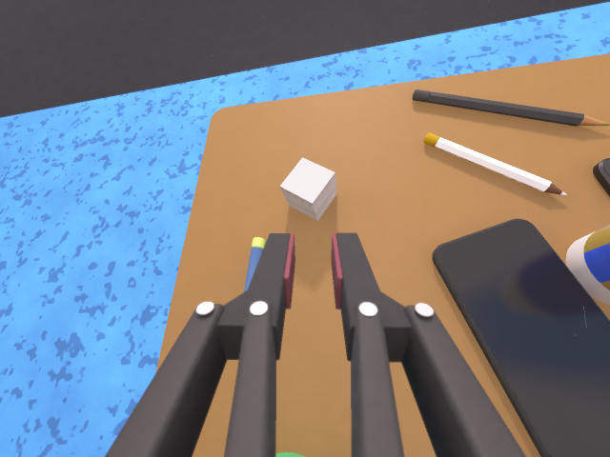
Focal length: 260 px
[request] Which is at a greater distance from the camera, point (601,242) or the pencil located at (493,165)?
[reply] pencil located at (493,165)
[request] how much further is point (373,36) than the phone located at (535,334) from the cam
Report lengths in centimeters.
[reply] 137.9
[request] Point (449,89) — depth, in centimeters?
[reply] 24.7
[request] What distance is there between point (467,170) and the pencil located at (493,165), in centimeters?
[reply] 1.7
